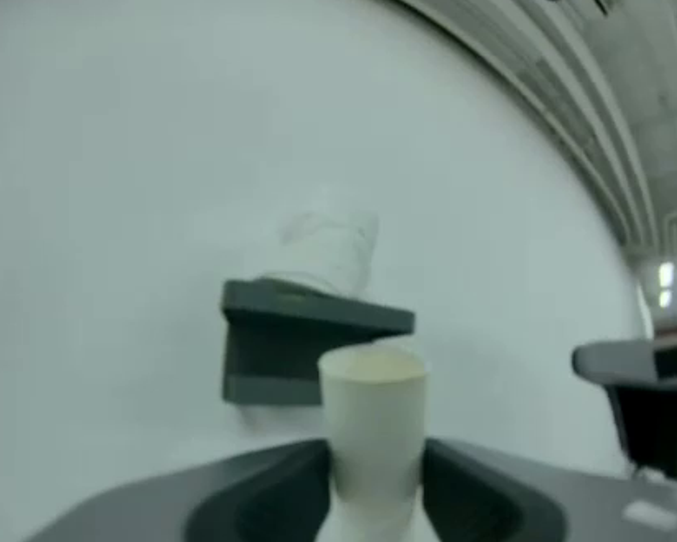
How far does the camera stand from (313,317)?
0.601 feet

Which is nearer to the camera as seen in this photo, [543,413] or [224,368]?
[224,368]

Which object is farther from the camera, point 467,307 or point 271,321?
point 467,307

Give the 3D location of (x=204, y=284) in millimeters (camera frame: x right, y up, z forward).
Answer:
(-141, -11, 252)

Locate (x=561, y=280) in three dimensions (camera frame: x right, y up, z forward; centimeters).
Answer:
(66.6, 0.0, 57.8)

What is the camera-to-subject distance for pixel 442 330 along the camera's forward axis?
1.125ft

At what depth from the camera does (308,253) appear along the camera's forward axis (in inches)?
7.72

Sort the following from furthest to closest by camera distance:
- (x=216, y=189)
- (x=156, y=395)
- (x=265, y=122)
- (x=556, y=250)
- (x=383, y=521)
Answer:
1. (x=556, y=250)
2. (x=265, y=122)
3. (x=216, y=189)
4. (x=156, y=395)
5. (x=383, y=521)

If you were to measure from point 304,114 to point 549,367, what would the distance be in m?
0.730

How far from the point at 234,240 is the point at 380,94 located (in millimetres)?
448

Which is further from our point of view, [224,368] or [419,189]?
[419,189]

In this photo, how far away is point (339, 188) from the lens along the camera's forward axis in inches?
14.04

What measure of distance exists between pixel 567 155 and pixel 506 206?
1.557m

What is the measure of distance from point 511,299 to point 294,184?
0.459 metres

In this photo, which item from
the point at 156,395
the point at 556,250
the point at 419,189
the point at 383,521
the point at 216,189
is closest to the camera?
the point at 383,521

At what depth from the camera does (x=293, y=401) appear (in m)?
0.174

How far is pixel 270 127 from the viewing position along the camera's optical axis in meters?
0.349

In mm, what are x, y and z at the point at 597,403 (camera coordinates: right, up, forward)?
(928, -439, 521)

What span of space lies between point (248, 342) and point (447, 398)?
0.931ft

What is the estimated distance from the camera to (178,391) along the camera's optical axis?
0.208 meters

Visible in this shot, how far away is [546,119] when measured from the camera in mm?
1167

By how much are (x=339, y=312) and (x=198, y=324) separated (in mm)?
153

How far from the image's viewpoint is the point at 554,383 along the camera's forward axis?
0.426 m
